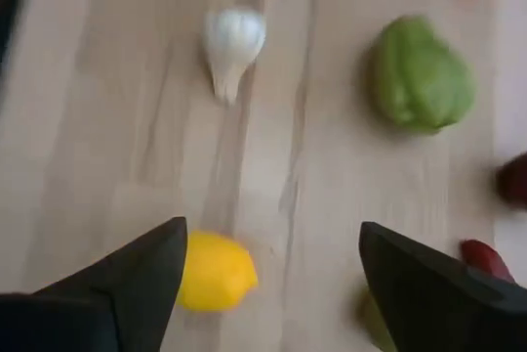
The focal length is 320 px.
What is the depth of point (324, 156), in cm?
26.2
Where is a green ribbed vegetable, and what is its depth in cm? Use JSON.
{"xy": [423, 77], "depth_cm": 22.7}
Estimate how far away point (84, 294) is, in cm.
5.8
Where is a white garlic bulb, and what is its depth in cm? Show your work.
Pixel: (236, 25)
Edge pixels: (208, 56), (256, 56)
Size in the image = 256 - 208 = 48 px
True size: about 3.7 cm
Distance = focal length * true size / size in the image = 320 * 3.7 / 48 = 24.7 cm
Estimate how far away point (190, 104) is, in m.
0.25
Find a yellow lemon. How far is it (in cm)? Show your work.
Pixel: (219, 280)
Edge pixels: (214, 310), (226, 238)
Size in the image = sqrt((226 - 214)^2 + (310 - 238)^2) = 73 px
True size: about 4.5 cm
Distance = focal length * true size / size in the image = 320 * 4.5 / 73 = 19.7 cm
